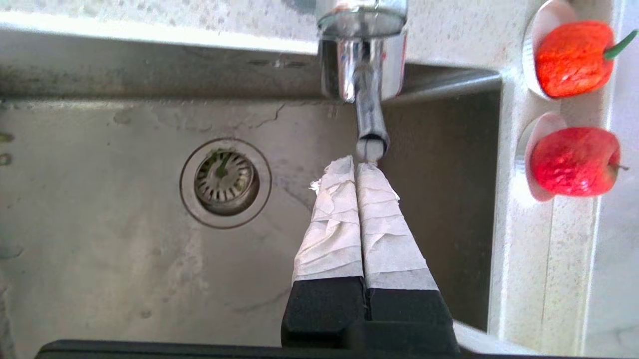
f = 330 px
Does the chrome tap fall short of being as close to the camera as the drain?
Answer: No.
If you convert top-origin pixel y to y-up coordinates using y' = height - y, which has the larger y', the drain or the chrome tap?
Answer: The chrome tap.
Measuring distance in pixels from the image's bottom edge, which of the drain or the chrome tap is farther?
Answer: The chrome tap.
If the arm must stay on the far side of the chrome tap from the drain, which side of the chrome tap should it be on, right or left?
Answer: Right.
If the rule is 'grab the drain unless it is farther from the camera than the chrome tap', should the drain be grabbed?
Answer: No.
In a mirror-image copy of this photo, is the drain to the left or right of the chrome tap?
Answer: Right.
